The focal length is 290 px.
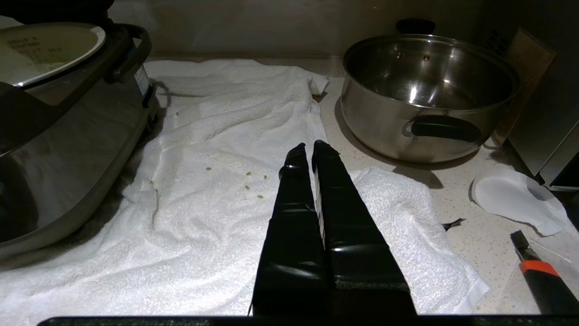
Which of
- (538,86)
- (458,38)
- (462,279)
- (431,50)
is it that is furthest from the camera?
(458,38)

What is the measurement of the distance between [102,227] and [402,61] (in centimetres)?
54.8

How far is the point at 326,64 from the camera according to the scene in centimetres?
65.0

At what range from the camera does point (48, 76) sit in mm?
310

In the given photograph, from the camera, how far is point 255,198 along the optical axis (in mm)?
393

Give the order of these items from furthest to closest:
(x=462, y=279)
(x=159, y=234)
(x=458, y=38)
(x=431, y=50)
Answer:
(x=458, y=38) > (x=431, y=50) > (x=159, y=234) > (x=462, y=279)

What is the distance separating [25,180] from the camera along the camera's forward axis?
0.900 ft

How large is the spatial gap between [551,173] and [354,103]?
0.27 metres

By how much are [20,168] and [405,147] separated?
43.8cm

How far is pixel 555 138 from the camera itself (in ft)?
1.24

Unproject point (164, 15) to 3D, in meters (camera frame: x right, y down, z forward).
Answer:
(-0.272, -0.317, 0.620)

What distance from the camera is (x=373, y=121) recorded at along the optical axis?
419 millimetres

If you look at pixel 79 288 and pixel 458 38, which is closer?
pixel 79 288

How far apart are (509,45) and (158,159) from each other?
0.58m

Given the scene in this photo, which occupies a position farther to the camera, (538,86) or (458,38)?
(458,38)

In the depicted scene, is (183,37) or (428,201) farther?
(183,37)

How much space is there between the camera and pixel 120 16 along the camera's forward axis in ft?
2.04

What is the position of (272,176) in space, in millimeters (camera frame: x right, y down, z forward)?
(-27, 18, 418)

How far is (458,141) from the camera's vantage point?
0.38 metres

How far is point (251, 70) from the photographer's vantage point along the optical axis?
61.0 cm

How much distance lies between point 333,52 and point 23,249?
2.011 ft

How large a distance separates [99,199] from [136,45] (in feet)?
0.73

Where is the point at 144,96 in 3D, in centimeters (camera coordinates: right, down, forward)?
(-23.0, -10.5, 45.3)
